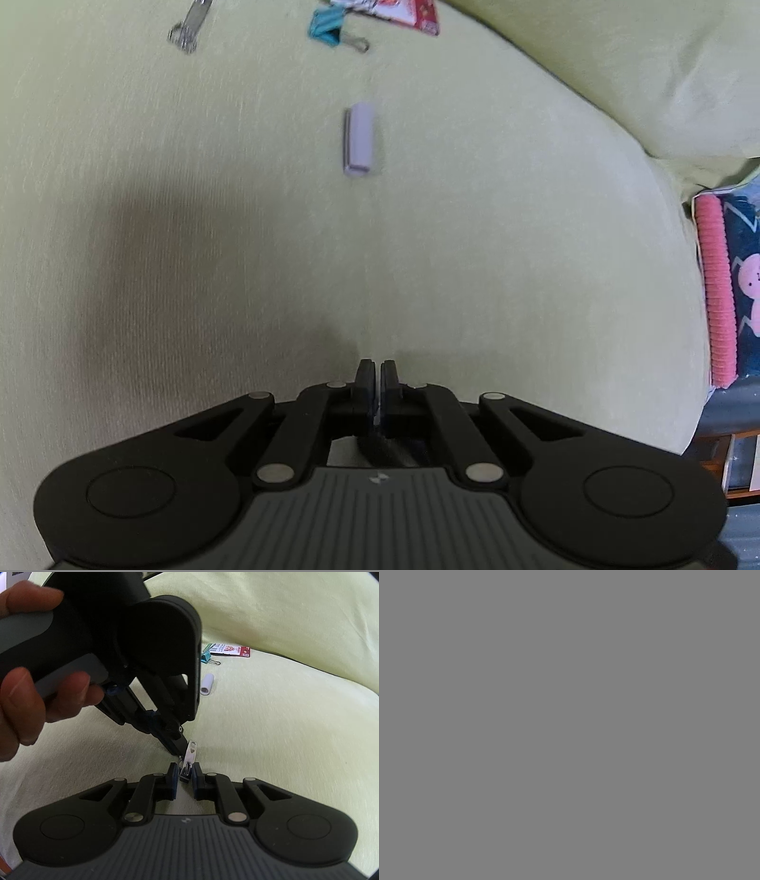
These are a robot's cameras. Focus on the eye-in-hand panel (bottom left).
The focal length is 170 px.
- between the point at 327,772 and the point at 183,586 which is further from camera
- the point at 183,586
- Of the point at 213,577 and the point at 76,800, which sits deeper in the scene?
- the point at 213,577
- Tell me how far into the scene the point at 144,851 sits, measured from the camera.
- 4.1 centimetres
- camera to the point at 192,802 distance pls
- 13.9 centimetres
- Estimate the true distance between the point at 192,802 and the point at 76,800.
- 10.0 centimetres
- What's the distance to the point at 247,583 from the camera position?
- 28.7 centimetres
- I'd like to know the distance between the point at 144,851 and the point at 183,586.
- 43.5 centimetres
